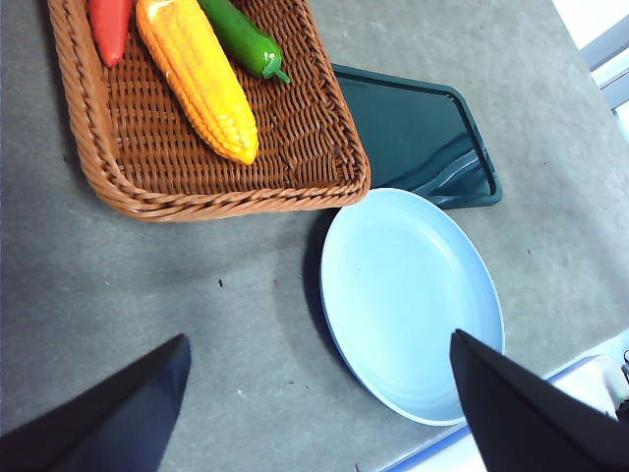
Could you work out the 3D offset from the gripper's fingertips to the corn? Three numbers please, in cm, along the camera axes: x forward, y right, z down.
(17.6, -9.9, -16.7)

